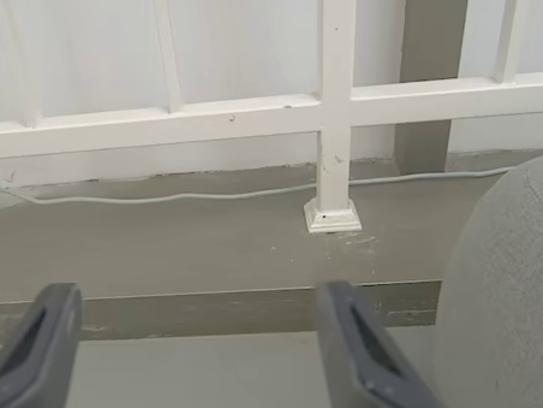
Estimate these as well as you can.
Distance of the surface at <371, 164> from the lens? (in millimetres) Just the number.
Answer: 1035
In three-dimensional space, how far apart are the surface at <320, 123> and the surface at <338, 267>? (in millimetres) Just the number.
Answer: 186
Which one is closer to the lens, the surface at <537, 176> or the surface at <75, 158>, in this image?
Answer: surface at <537, 176>
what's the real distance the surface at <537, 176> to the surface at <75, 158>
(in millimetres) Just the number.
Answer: 789
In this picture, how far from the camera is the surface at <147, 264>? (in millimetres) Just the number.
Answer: 800
